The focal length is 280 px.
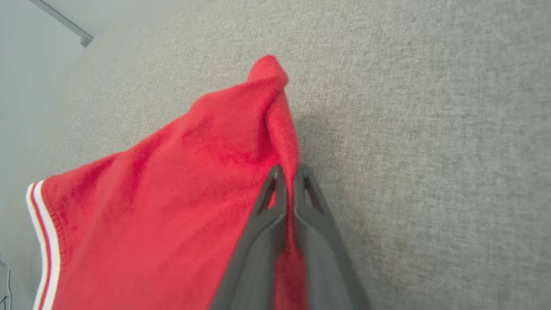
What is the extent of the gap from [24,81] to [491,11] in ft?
4.847

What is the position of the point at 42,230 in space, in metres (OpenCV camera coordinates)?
(-0.153, 0.050, 0.182)

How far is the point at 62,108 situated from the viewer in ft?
1.311

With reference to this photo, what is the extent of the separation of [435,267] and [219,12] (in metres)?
0.255

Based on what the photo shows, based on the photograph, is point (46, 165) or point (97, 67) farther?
point (97, 67)

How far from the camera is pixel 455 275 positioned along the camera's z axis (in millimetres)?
91

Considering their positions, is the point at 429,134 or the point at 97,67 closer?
the point at 429,134

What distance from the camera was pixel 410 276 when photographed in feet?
0.320

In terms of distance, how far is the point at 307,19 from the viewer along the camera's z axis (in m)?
0.178

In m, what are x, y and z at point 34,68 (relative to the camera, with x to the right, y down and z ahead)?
(-0.962, -0.348, 1.095)

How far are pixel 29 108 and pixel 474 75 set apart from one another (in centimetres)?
150.1

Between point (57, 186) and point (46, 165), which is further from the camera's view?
point (46, 165)

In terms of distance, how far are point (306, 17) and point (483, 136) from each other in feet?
0.419

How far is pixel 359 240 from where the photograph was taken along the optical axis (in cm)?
11.0

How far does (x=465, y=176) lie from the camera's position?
0.323 feet

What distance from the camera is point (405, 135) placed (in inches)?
4.52

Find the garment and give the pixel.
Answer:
(173, 218)

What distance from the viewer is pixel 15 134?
3.582 feet
